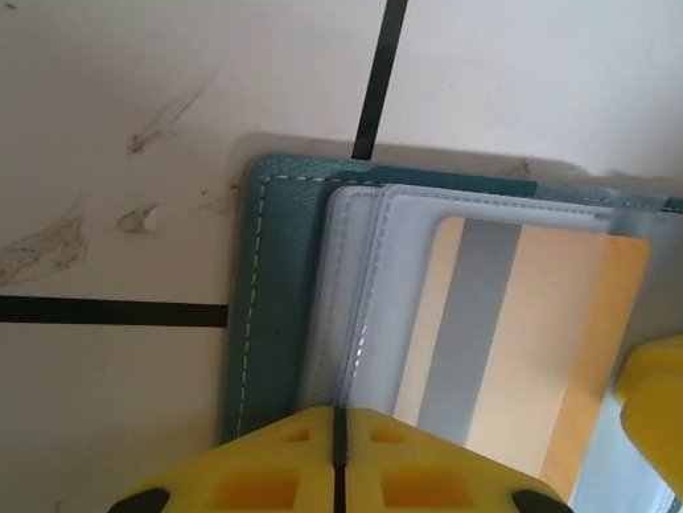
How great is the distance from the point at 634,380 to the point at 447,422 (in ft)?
0.17

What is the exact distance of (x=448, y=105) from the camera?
3.69 inches

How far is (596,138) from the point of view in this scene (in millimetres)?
114

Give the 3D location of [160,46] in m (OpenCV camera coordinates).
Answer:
(-0.025, -0.028, 0.069)

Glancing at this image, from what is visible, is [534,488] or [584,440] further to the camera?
[584,440]

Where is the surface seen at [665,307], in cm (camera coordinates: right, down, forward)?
(8.1, 1.3, 13.1)

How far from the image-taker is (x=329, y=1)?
0.08 meters

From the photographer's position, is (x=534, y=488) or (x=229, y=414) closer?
(x=534, y=488)

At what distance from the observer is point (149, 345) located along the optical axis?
0.08 m

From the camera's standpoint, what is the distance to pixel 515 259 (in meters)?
0.10

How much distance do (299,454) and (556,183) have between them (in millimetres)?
77

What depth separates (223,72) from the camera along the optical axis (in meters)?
0.07

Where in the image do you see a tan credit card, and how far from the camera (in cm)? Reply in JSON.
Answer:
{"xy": [521, 345], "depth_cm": 10.9}

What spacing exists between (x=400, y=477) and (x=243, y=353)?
0.03 metres

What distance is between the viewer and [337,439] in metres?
0.08

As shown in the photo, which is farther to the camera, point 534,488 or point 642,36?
point 642,36

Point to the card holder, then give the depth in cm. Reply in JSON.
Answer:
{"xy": [259, 320], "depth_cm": 8.6}

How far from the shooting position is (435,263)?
9.5 cm

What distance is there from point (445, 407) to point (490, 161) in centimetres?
5.0
